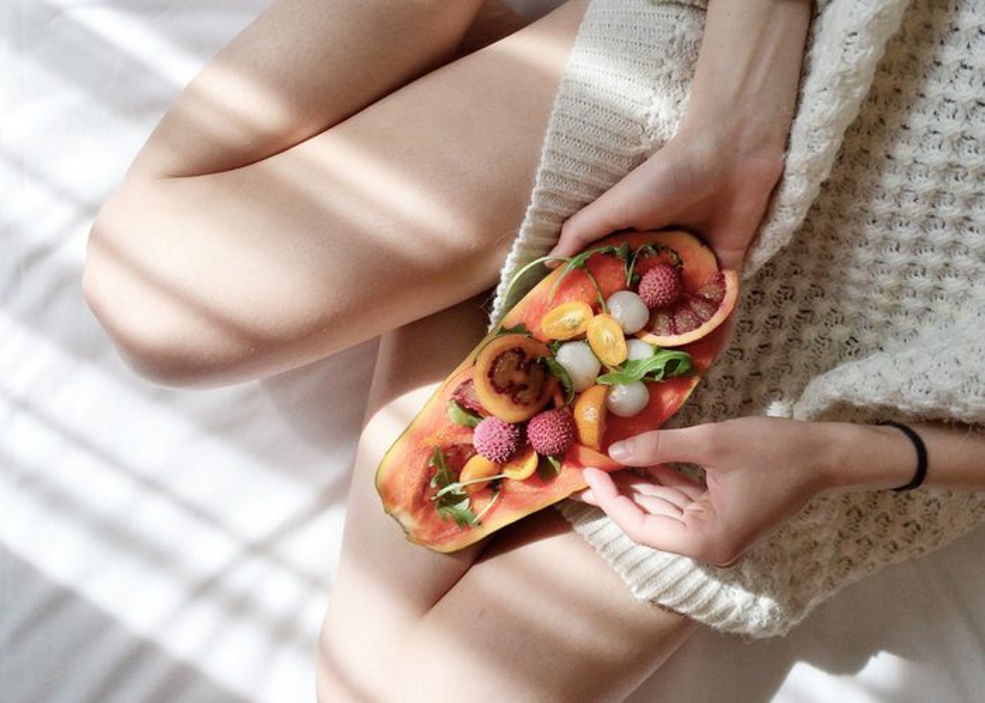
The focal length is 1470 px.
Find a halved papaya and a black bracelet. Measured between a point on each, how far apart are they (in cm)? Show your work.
Halved papaya: pixel (525, 395), depth ≈ 105.2 cm
Black bracelet: pixel (919, 454), depth ≈ 104.9 cm
Offset across the image ≈ 28.4 cm
Depth offset = 105.2 − 104.9 = 0.3 cm
Total distance = √(offset across the image² + depth offset²) = √(28.4² + 0.3²) = 28.4 cm
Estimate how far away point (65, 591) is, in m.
1.224
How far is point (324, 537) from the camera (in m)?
1.255
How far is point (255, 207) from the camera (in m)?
1.073
